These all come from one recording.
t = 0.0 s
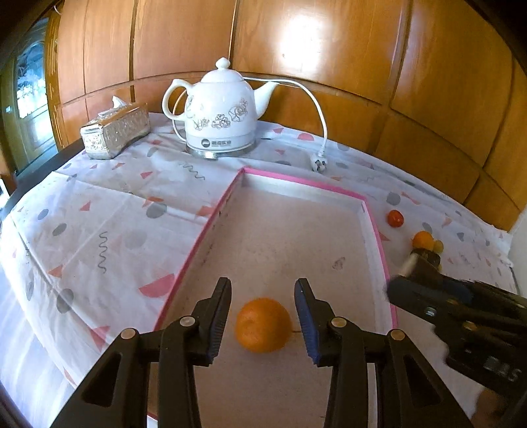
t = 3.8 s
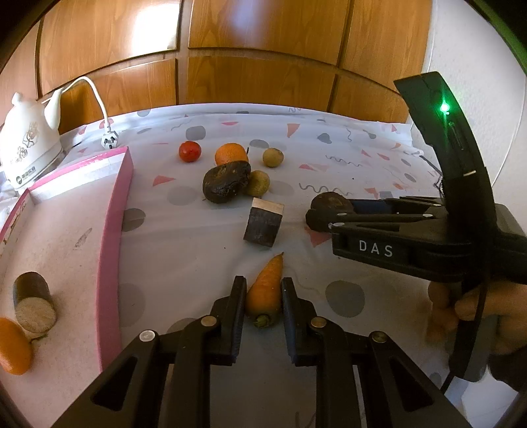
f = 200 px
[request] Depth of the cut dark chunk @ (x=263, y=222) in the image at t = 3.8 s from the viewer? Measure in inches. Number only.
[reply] 5.3
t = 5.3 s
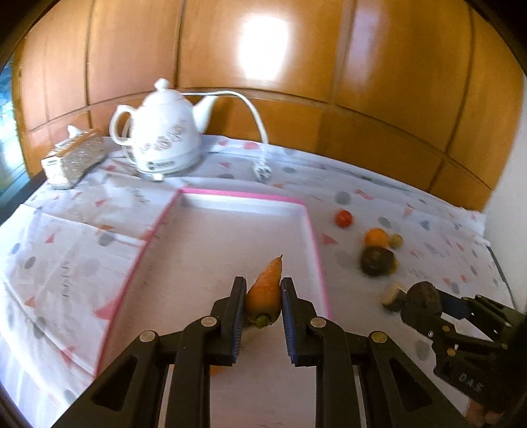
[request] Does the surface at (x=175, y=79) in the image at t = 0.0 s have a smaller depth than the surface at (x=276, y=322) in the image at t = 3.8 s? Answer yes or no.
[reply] no
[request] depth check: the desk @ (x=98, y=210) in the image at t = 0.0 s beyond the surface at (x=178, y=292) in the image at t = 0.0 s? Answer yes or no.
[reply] yes
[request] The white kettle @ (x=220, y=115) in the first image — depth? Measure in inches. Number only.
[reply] 12.0
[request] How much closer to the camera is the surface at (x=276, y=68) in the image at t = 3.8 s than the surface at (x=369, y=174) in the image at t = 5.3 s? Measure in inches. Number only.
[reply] 4.0
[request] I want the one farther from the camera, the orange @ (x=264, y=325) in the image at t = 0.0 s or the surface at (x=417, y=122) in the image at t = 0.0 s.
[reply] surface at (x=417, y=122) in the image at t = 0.0 s
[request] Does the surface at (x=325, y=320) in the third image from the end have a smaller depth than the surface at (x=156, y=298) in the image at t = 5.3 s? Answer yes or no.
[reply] yes
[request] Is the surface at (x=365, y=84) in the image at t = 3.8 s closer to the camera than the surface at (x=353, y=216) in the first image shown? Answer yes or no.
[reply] no
